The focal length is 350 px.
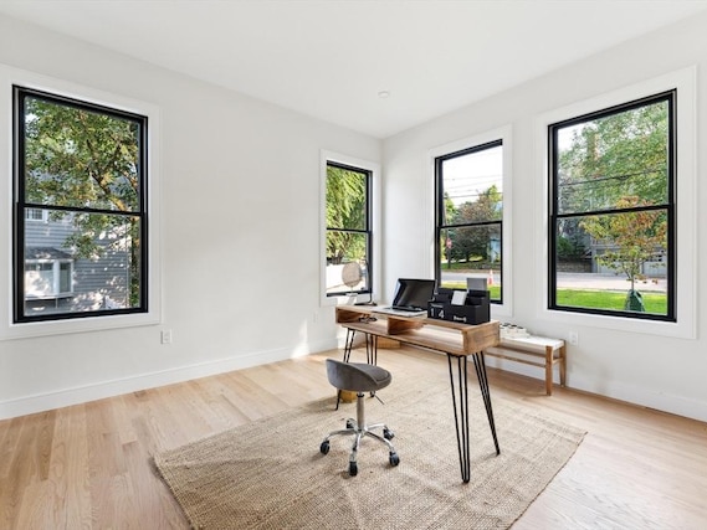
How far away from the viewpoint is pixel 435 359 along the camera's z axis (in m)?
4.28

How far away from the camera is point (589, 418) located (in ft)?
8.88

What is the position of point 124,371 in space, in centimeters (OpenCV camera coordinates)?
(-205, 96, 302)

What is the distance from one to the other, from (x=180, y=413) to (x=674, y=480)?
3.17 m

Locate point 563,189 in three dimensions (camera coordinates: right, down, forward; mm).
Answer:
(2062, -748, 3529)

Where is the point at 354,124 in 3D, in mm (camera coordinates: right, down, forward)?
(5, -1886, 4669)

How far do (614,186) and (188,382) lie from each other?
4344 millimetres

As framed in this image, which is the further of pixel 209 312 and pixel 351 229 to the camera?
pixel 351 229

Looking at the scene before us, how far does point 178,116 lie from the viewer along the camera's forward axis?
330 centimetres

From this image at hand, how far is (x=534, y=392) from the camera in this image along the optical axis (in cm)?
322

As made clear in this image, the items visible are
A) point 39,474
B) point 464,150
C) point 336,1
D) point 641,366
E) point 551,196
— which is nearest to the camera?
point 39,474

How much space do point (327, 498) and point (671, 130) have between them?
12.1 ft

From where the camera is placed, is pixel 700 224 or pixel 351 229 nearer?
pixel 700 224

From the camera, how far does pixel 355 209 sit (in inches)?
199

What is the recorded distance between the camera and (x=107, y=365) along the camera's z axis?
9.61 ft

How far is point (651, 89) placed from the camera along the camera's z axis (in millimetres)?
2911

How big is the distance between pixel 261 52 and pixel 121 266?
7.52 ft

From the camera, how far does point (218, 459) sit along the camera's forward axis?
205 cm

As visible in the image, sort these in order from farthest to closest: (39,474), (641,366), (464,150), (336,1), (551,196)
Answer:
(464,150), (551,196), (641,366), (336,1), (39,474)

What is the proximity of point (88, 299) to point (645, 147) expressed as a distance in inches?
195

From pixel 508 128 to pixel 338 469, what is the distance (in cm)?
363

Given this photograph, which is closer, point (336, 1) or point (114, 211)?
point (336, 1)

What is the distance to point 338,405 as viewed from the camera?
9.30ft
